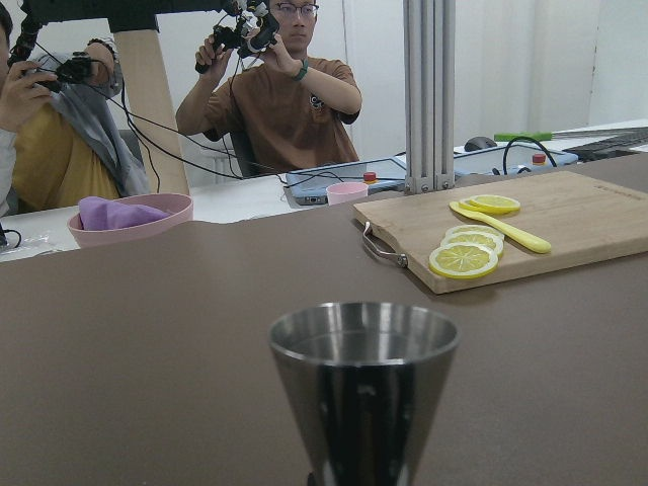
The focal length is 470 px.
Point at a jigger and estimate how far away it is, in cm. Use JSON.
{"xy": [362, 367], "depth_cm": 11.2}
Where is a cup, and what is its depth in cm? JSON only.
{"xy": [342, 191], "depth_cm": 86.2}
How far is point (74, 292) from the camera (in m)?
0.48
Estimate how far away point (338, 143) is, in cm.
159.7
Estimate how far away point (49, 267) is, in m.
0.55
